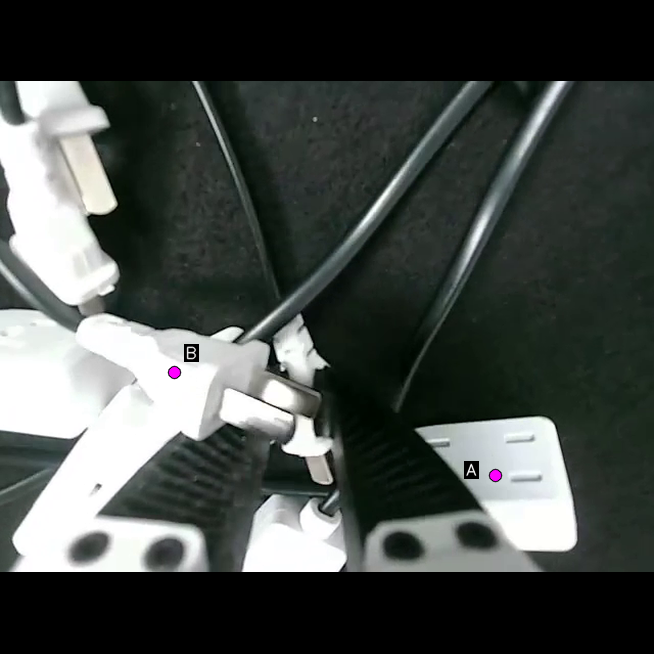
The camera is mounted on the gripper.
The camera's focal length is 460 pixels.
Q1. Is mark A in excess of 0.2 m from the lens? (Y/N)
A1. N

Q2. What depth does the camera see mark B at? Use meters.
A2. 0.096 m from the camera.

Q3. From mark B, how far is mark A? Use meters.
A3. It's about 0.091 m.

